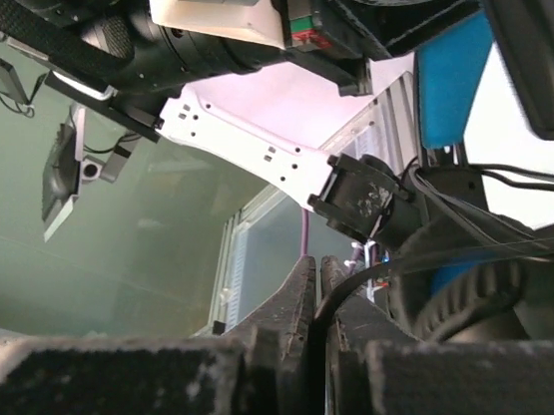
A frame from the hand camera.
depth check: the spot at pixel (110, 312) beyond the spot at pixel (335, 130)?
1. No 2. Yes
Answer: 2
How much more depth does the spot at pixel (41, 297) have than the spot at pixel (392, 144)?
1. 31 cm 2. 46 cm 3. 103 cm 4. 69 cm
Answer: 3
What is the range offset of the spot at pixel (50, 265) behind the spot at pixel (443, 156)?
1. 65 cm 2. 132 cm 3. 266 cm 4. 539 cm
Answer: 2
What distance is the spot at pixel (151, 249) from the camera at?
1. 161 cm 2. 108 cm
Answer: 1
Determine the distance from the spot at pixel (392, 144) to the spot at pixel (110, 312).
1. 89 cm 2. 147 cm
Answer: 2
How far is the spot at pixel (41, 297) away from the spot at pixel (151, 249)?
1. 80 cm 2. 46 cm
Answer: 2
